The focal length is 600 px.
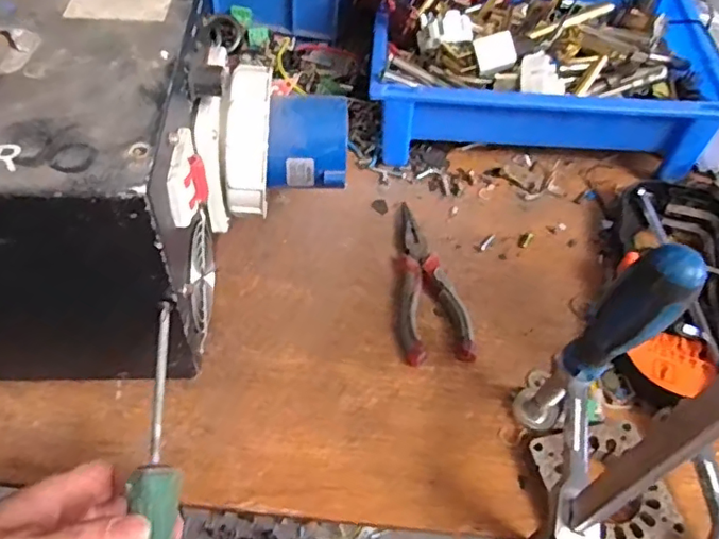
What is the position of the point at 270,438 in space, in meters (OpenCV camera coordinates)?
(-0.060, 0.113, 0.408)

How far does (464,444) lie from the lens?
41.5cm

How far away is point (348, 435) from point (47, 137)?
0.855 feet

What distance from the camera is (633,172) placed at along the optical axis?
58.7cm

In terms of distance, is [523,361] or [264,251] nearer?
[523,361]

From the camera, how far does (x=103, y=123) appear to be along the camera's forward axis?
0.290 metres

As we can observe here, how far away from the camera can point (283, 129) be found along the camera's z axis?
401mm

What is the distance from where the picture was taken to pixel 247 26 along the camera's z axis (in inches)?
26.26

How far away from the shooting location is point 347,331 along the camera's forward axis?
466 millimetres

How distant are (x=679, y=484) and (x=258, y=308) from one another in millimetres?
316

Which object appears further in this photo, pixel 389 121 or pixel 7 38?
pixel 389 121

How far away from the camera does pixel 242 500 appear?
38.2 cm

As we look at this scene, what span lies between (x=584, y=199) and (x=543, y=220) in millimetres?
53

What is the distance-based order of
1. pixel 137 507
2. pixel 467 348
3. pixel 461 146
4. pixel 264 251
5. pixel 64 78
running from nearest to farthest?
1. pixel 137 507
2. pixel 64 78
3. pixel 467 348
4. pixel 264 251
5. pixel 461 146

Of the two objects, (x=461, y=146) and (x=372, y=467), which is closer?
(x=372, y=467)

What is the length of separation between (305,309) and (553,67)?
0.293m

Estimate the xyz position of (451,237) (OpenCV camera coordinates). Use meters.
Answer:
(0.080, -0.028, 0.525)

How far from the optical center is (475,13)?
0.585 meters

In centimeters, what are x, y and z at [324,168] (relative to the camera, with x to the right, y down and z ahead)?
(-2.4, -7.0, 41.8)

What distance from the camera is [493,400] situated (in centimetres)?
43.6

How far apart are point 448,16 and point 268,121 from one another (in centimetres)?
25.6

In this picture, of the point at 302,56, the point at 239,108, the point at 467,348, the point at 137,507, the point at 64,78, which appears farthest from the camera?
the point at 302,56

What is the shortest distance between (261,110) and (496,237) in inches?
9.56
